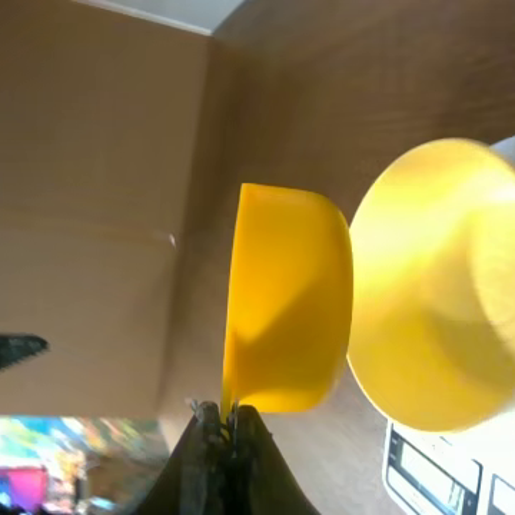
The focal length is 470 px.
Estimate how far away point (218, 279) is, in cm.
70.7
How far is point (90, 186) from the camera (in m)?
0.899
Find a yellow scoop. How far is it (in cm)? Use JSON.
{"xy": [289, 286], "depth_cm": 11.5}
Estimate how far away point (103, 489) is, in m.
2.303
